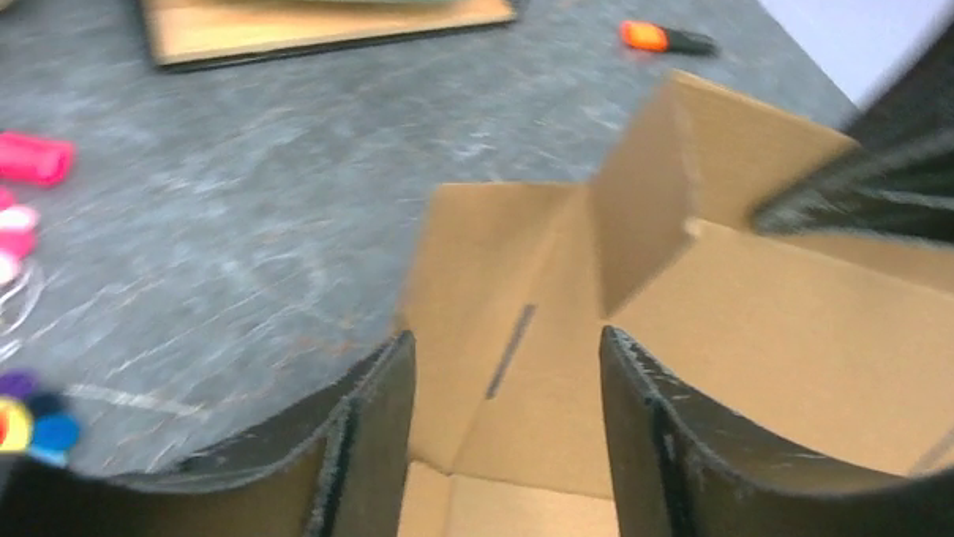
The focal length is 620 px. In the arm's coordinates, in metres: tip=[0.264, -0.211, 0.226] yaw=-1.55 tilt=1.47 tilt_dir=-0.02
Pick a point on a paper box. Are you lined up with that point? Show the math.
Paper box: at (858, 346)
Going straight down, the gripper lands at: (382, 523)
Gap right in the image ≈ 0.185 m
Gap up in the image ≈ 0.055 m
Image right, in the arm's axes = (cos(yaw), sin(yaw)) = (cos(-1.55), sin(-1.55)) = (0.021, -1.000)
Image up, in the arm's axes = (-sin(yaw), cos(yaw)) = (1.000, 0.021)
Move = gap right × image right + gap up × image up = 0.185 × (0.021, -1.000) + 0.055 × (1.000, 0.021) = (0.059, -0.184) m
Target = tip + move = (0.264, -0.211) + (0.059, -0.184) = (0.323, -0.395) m
Distance to move = √(0.059² + (-0.184)²) = 0.193 m
Lined up (within 0.02 m)? 0.193 ≥ 0.02, so no
